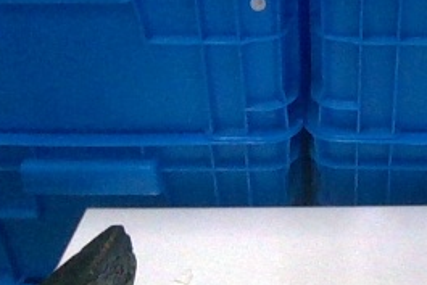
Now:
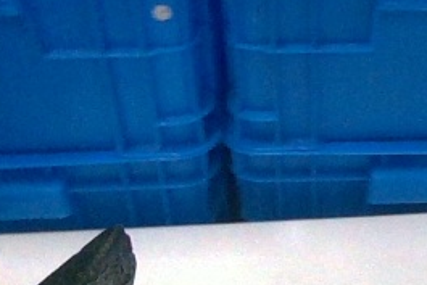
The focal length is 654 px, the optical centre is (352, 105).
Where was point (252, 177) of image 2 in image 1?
[330, 164]
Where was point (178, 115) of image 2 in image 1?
[265, 101]
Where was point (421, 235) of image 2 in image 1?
out of view
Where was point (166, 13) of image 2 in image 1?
[261, 4]
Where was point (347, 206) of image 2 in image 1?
[420, 196]
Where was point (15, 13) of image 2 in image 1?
[125, 0]
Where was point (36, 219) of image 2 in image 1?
[127, 196]
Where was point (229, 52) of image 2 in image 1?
[316, 43]
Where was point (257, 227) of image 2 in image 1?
[334, 212]
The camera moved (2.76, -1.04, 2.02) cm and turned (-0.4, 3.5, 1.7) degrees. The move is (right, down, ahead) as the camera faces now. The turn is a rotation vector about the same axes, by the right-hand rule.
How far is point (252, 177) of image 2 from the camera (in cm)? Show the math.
Match in image 1: (330, 164)
Lens distortion: small
With the camera's turn undone = (330, 164) rotated by (0.4, -3.5, -1.7) degrees = (292, 161)
Disparity in x = 292 - 252 = 40 px
Pixels from centre = 292 - 352 = -60 px
Depth = (focal length * move right - pixels from centre * move ahead) / disparity = (654 * 2.76 - (-60) * 2.02) / 40 = (1805.04 - (-121.2)) / 40 = 1926.24 / 40 = 48.2 cm
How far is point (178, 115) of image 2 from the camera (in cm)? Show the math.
Match in image 1: (265, 101)
Lens distortion: small
With the camera's turn undone = (265, 101) rotated by (0.4, -3.5, -1.7) degrees = (224, 100)
Disparity in x = 224 - 178 = 46 px
Pixels from centre = 224 - 352 = -128 px
Depth = (focal length * move right - pixels from centre * move ahead) / disparity = (654 * 2.76 - (-128) * 2.02) / 46 = (1805.04 - (-258.56)) / 46 = 2063.6 / 46 = 44.9 cm
